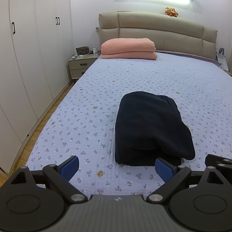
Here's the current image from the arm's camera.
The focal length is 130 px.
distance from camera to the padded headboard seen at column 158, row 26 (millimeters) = 1494
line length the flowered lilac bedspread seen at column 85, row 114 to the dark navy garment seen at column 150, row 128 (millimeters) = 306
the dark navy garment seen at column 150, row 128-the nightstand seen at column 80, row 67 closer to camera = dark navy garment
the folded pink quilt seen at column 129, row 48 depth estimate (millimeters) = 1282
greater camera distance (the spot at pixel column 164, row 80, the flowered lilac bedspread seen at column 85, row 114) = spot at pixel column 164, row 80
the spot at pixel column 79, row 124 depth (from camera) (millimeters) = 509
